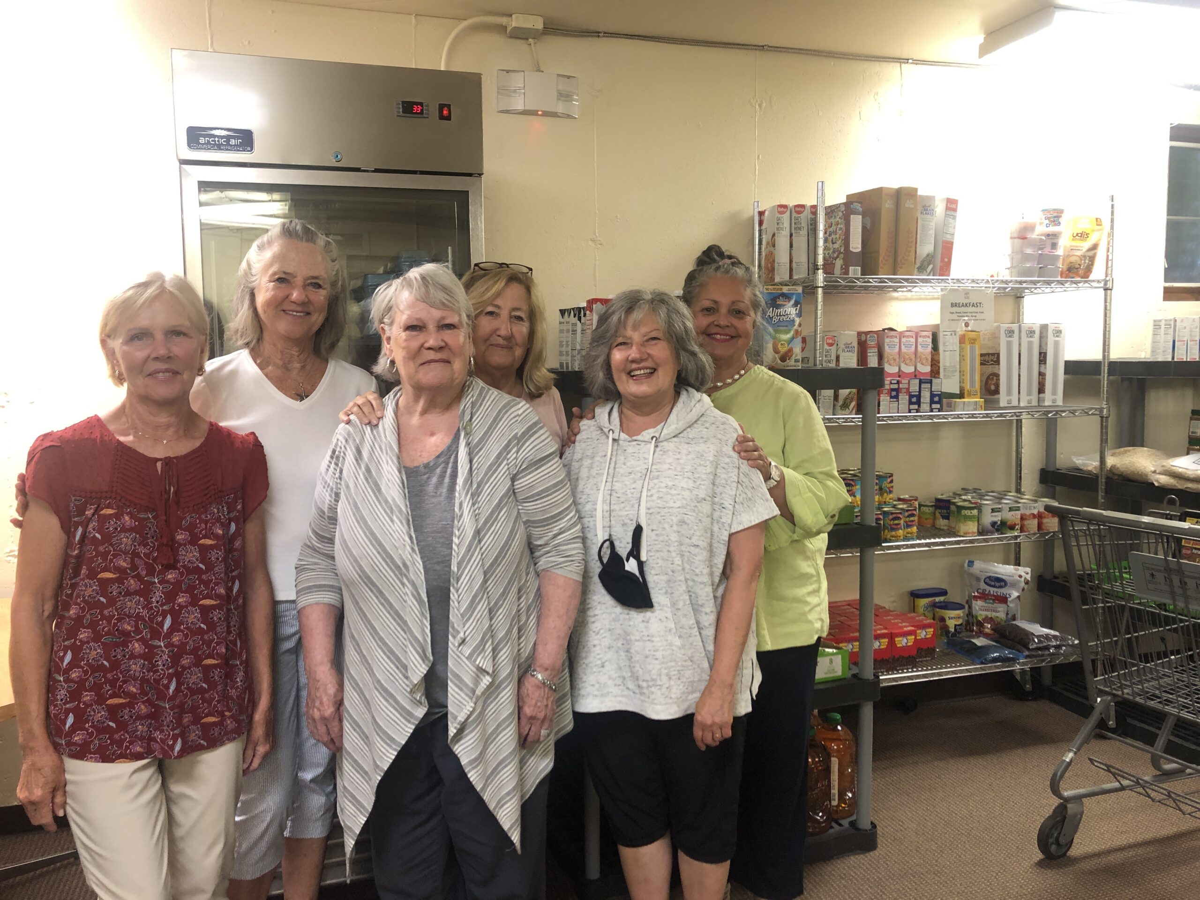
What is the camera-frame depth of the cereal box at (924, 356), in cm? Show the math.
Edge pixels: (923, 330), (923, 378)
True size parallel to the image plane ~ 17.8 cm
Apparent size = 378 - 330 = 48 px
Focal length ~ 870 px
Distance from the camera = focal length * true size / apparent size = 870 * 17.8 / 48 = 322.6 cm
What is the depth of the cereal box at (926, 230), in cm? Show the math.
Edge pixels: (928, 195), (924, 275)
True size parallel to the image plane ~ 30.1 cm
Apparent size = sqrt((928 - 924)**2 + (275 - 195)**2) = 80 px
Distance from the camera = focal length * true size / apparent size = 870 * 30.1 / 80 = 327.3 cm
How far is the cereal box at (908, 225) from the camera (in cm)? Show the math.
Edge pixels: (907, 186), (905, 275)
True size parallel to the image plane ~ 32.9 cm
Apparent size = sqrt((907 - 905)**2 + (275 - 186)**2) = 89 px
Distance from the camera = focal length * true size / apparent size = 870 * 32.9 / 89 = 321.6 cm
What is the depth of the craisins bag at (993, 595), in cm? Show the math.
Edge pixels: (981, 560), (981, 634)
True size parallel to the image plane ~ 29.9 cm
Apparent size = 634 - 560 = 74 px
Distance from the camera = focal length * true size / apparent size = 870 * 29.9 / 74 = 351.5 cm
